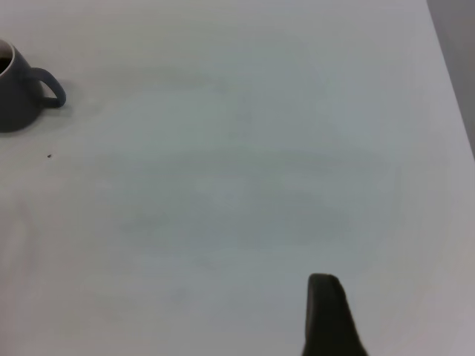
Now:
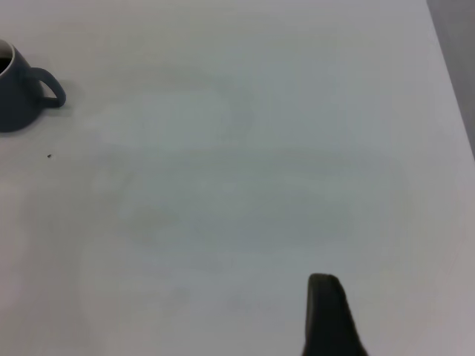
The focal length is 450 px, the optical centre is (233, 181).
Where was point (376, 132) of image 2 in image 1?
[376, 132]
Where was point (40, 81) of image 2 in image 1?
[40, 82]
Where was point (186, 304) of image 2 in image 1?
[186, 304]
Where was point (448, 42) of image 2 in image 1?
[448, 42]
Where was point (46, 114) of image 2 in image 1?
[46, 114]
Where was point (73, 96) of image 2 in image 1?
[73, 96]
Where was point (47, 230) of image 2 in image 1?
[47, 230]
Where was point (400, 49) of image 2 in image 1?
[399, 49]
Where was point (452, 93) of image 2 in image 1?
[451, 93]
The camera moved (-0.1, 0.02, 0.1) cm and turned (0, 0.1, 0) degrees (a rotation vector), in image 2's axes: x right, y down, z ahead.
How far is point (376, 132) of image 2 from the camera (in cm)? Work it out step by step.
Match in image 1: (376, 132)
Lens distortion: small
Corrected for the turn = (376, 132) rotated by (0, -0.1, 0) degrees = (375, 132)
Disparity in x = 375 − 376 = -1 px, too small to triangulate
Depth ≈ 56.9 cm
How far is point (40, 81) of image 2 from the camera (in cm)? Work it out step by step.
Match in image 1: (40, 82)
Lens distortion: small
Corrected for the turn = (40, 82) rotated by (0, -0.1, 0) degrees = (39, 82)
Disparity in x = 39 − 40 = -1 px, too small to triangulate
Depth ≈ 59.3 cm
